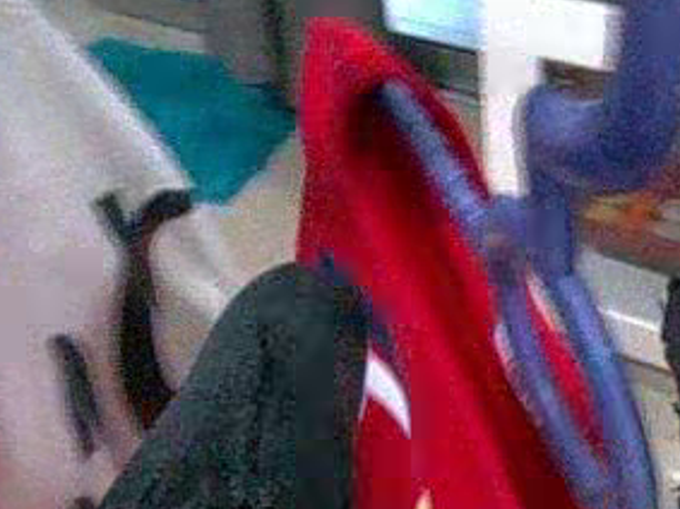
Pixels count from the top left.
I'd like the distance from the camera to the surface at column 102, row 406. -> About 31.7 cm.
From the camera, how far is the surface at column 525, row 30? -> About 88.9 cm.
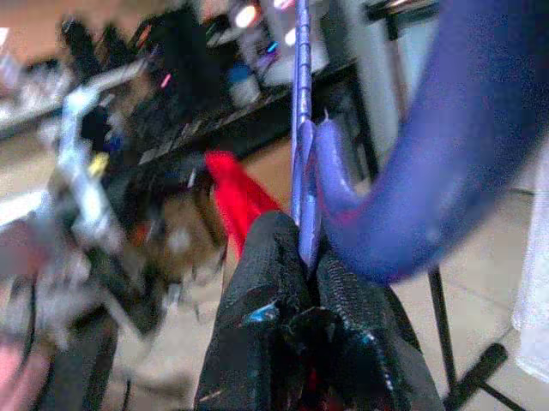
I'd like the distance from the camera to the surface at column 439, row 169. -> About 6.0 cm.
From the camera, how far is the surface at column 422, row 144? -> About 6.2 cm.
